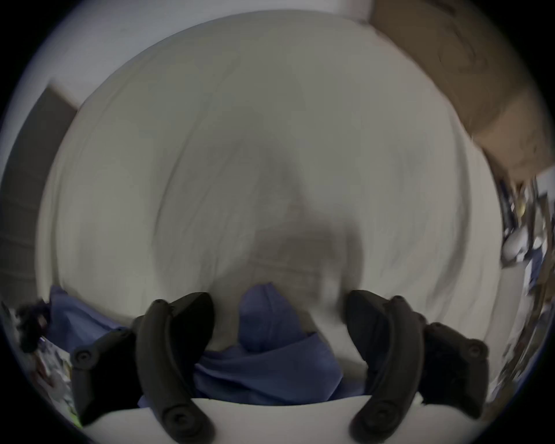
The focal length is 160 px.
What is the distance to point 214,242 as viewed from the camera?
100mm

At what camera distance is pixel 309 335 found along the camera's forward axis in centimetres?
9.0

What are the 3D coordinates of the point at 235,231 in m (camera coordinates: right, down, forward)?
(-0.026, 0.005, 0.101)

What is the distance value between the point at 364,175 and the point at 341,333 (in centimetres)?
11.0

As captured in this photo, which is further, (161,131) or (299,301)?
(161,131)

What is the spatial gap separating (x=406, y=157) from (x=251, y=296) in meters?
0.163

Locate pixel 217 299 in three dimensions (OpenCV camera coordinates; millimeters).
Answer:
(-39, 50, 94)

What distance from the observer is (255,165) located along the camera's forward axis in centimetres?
10.7

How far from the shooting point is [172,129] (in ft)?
0.377

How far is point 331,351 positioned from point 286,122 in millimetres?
171

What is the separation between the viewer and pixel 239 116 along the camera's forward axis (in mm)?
113

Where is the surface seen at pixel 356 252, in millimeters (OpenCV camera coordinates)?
(51, 20, 97)

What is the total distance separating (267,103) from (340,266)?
0.450ft

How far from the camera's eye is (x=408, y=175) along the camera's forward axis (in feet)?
0.342

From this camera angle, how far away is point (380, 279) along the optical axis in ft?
0.309

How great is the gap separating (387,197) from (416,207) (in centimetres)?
3.1

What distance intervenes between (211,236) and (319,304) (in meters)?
0.081

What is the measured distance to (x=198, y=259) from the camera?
0.098 m

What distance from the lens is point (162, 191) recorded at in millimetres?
106
